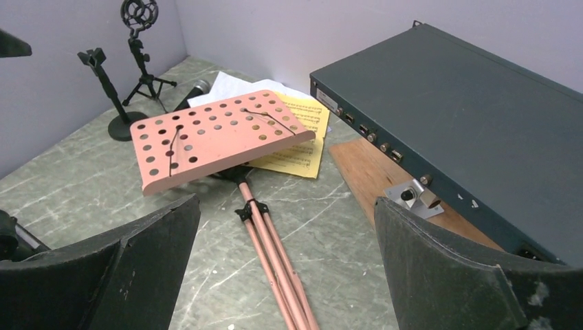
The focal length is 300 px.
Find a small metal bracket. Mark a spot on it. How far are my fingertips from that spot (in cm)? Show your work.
Where the fingertips would meet: at (285, 201), depth ≈ 14.9 cm
Small metal bracket: at (421, 197), depth ≈ 61.3 cm
Ahead = object depth − fingertip depth = 61.3 − 14.9 = 46.4 cm
Right of the fingertips ≈ 26.3 cm
Down from the fingertips ≈ 5.1 cm
Distance = √(ahead² + right² + down²) = √(46.4² + 26.3² + 5.1²) = 53.6 cm
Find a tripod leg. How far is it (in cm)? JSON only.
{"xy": [138, 86], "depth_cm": 85.5}
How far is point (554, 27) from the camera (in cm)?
52.0
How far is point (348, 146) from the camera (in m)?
0.781
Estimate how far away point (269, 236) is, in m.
0.592
